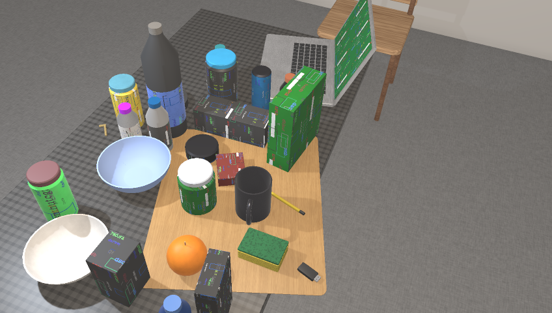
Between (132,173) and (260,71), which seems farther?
(260,71)

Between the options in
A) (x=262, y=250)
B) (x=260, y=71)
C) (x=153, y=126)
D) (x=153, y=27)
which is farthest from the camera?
(x=260, y=71)

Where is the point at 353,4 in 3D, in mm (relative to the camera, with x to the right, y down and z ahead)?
(432, -841, 2557)

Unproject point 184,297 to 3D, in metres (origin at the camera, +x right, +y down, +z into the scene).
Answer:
(-0.183, 0.282, 0.921)

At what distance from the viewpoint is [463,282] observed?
6.258 ft

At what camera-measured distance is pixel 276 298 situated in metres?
1.820

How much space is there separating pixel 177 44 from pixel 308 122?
64.0cm

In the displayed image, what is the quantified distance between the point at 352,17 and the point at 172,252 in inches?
37.81

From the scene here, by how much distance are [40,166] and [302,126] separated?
1.918 ft

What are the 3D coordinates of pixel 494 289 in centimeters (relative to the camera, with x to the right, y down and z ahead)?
(89.6, 54.6, 188.9)

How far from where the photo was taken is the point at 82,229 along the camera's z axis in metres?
0.996

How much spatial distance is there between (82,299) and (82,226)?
6.36 inches

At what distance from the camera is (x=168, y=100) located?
3.741 ft

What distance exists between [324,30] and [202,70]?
1093mm

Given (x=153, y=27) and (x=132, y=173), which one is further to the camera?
(x=132, y=173)

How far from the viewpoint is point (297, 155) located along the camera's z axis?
46.35 inches

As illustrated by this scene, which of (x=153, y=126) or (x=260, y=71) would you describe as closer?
(x=153, y=126)

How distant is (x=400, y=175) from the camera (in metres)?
2.306

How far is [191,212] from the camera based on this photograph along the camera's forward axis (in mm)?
1049

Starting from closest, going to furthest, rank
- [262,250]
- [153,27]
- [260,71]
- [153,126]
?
[262,250] → [153,27] → [153,126] → [260,71]

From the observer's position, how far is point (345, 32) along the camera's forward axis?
148.0 cm

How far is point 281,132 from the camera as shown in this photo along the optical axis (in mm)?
1082

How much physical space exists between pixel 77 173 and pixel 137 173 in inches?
5.84
